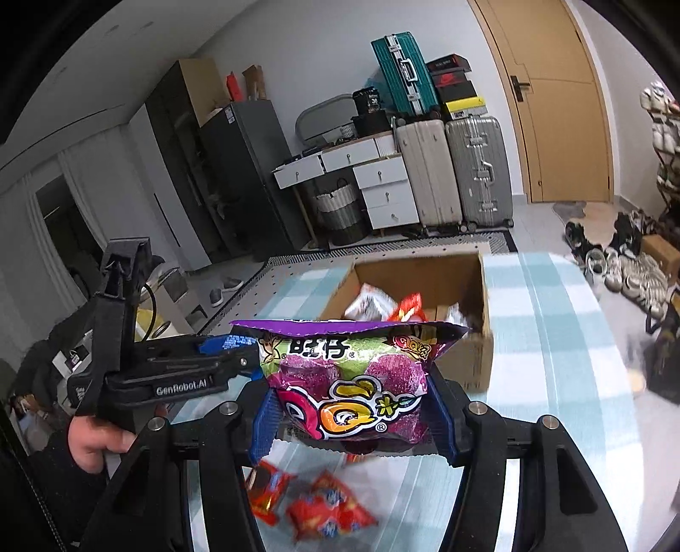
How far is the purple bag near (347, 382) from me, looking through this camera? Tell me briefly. That's 0.10 m.
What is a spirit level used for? Checking if a surface is level
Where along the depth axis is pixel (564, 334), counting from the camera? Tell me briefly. Roughly 0.30 m from the viewpoint.
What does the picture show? A gripper is holding a colorful snack packet above a table in a home, with an open cardboard box of packets behind it.
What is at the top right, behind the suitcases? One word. Door
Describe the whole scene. A gripper holds a purple snack packet over a table with a checkered cloth, where a cardboard box and some red packets sit. Behind the table are suitcases, a white set of drawers, a dark fridge-like cabinet and a wooden door. Many shoes are on the floor and on a rack at the right.
